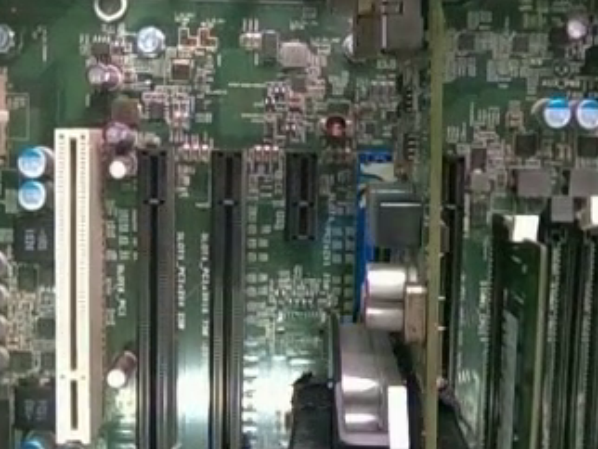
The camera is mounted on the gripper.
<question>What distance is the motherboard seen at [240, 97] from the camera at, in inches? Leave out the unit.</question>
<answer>8.1</answer>
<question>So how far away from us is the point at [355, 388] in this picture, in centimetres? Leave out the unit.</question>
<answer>12.6</answer>
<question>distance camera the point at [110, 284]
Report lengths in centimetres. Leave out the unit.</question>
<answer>21.2</answer>
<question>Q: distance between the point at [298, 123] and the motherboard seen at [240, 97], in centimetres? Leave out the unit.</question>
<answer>1.8</answer>
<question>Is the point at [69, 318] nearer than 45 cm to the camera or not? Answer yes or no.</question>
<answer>Yes</answer>
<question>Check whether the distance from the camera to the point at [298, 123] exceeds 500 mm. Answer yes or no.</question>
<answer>No</answer>
